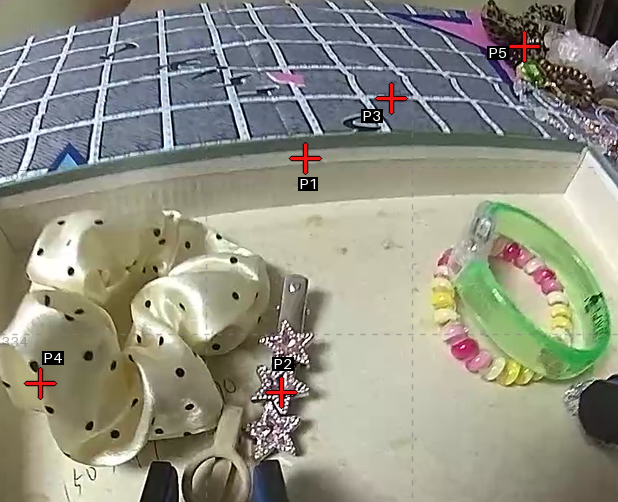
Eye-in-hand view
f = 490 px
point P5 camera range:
39 cm
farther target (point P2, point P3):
point P3
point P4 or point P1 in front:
point P4
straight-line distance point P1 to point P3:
13 cm
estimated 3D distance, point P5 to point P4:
45 cm
